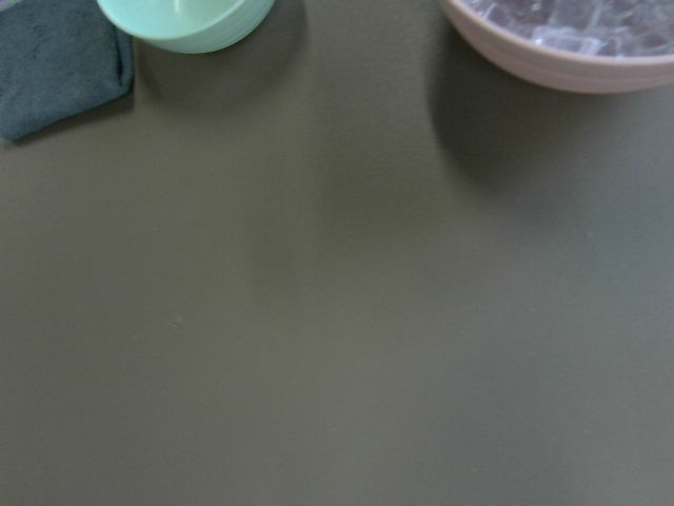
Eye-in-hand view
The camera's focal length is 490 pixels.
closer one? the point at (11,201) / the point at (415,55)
point at (415,55)
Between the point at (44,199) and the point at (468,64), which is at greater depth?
point at (44,199)
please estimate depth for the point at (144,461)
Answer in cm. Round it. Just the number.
32
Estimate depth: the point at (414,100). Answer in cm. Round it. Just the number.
32
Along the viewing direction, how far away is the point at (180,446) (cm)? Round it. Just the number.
32
